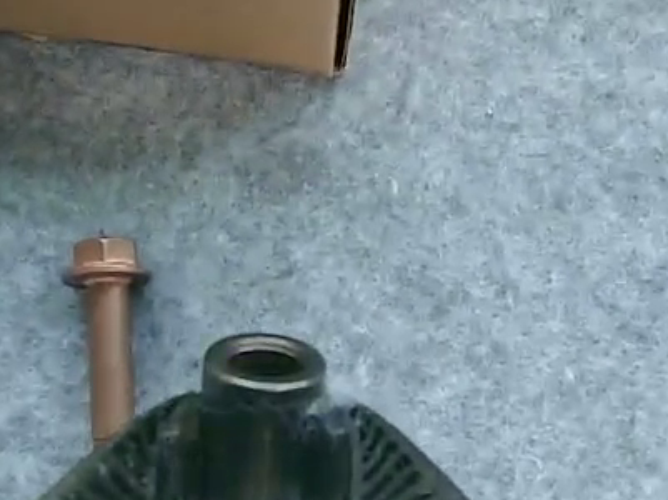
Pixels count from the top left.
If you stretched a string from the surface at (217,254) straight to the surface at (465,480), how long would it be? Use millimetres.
80mm or so.
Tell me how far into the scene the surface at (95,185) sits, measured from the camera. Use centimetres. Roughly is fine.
19cm.
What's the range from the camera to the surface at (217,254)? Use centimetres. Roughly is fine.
The surface at (217,254) sits about 19cm away.
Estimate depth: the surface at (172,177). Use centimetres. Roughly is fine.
19cm, roughly.
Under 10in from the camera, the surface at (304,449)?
Yes.
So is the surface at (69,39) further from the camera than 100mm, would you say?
Yes.
